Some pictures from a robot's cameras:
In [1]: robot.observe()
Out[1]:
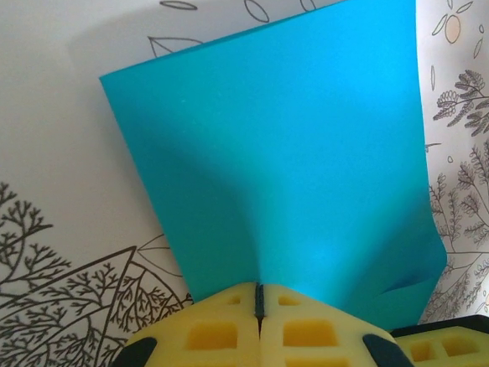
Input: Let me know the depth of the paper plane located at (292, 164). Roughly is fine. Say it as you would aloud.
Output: nine centimetres
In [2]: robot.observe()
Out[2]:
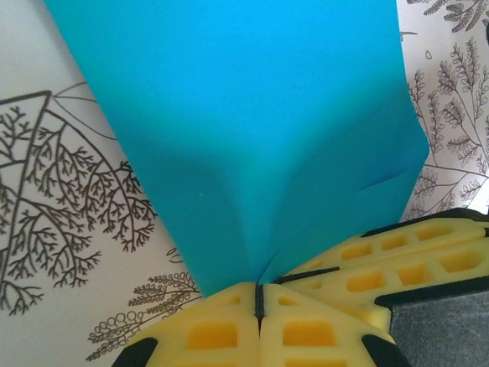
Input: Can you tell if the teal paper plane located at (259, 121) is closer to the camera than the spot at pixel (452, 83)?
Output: yes
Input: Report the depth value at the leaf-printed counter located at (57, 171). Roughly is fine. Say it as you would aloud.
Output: seven centimetres
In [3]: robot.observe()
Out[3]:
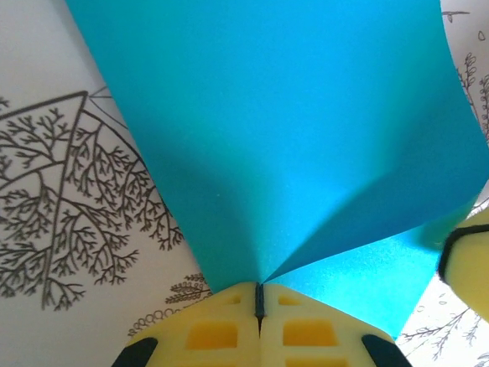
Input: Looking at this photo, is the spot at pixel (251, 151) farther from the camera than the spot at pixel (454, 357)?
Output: no
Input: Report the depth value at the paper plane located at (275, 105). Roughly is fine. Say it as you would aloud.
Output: eight centimetres
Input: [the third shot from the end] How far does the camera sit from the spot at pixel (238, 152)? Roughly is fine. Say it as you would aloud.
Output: eight centimetres
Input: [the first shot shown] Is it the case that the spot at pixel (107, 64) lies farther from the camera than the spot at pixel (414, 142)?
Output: no
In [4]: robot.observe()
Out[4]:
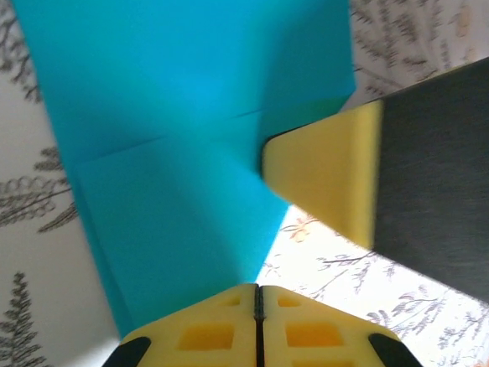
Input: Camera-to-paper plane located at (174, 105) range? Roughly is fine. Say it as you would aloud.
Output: nine centimetres
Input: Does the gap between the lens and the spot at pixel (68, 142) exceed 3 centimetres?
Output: yes
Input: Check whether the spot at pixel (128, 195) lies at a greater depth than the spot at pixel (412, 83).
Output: no
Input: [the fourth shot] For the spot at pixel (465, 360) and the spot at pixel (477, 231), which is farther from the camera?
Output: the spot at pixel (465, 360)
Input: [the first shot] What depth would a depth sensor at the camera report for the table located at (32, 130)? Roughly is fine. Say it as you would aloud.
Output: six centimetres
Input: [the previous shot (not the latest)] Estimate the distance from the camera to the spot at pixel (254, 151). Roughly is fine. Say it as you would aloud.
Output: eight centimetres
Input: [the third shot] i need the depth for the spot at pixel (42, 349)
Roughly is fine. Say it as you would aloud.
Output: eight centimetres
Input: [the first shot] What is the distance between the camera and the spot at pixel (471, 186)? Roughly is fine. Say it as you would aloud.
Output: fourteen centimetres
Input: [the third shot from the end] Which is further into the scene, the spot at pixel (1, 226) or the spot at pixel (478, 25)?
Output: the spot at pixel (478, 25)
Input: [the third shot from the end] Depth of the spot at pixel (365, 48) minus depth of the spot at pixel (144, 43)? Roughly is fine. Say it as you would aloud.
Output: three centimetres
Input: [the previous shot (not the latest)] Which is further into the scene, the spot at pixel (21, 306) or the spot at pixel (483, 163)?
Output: the spot at pixel (483, 163)
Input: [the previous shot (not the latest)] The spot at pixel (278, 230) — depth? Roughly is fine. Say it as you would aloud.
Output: nine centimetres
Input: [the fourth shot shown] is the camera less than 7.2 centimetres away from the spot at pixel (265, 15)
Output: no
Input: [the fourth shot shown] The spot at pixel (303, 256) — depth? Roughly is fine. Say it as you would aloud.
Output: thirteen centimetres
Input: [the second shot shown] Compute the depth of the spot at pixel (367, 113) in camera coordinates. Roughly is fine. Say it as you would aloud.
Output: eleven centimetres
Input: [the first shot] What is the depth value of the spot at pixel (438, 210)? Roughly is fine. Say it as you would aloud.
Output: thirteen centimetres
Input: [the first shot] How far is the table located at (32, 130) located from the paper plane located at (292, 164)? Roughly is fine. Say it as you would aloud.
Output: six centimetres
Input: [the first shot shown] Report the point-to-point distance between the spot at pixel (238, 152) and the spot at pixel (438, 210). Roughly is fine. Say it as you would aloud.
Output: ten centimetres
